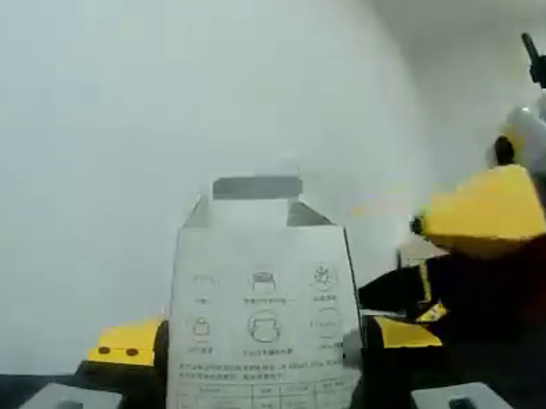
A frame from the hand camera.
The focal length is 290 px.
Operator: Who is nearer to the camera, point (x=217, y=21) or the tall white box at (x=260, y=380)?
Robot: the tall white box at (x=260, y=380)
Operator: Please report the distance between the lens and the plain white wall at (x=89, y=111).
Robot: around 36.2 centimeters
Operator: is point (x=329, y=212) closer than 50 centimeters to the camera
Robot: nope
Operator: Which is the more faraway one, point (x=365, y=199) or point (x=396, y=180)?
Robot: point (x=396, y=180)
Operator: Which one is less deep in the scene, point (x=430, y=113) or point (x=228, y=357)?
Robot: point (x=228, y=357)
Operator: Let me know whether point (x=282, y=235) is farther from the camera than 20 centimeters.
Robot: nope
Operator: What's the straight distance from point (x=329, y=212) over to the plain white wall at (x=89, y=111)?
Robot: around 64.4 centimeters
